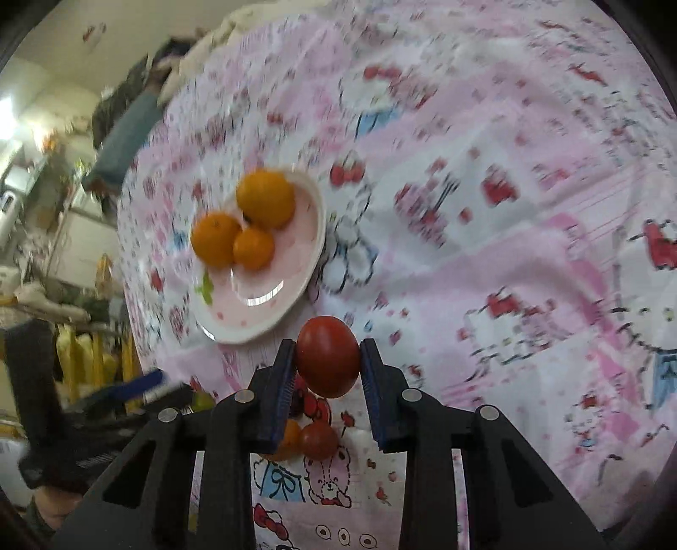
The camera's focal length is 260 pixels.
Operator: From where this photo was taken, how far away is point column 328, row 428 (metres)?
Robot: 0.176
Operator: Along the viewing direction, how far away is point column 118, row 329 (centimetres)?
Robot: 155.5
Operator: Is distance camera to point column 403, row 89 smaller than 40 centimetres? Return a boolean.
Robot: True
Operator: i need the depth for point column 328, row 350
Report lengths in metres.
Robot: 0.106
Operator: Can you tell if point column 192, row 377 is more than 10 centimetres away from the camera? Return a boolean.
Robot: True
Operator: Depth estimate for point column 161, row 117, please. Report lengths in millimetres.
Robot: 451
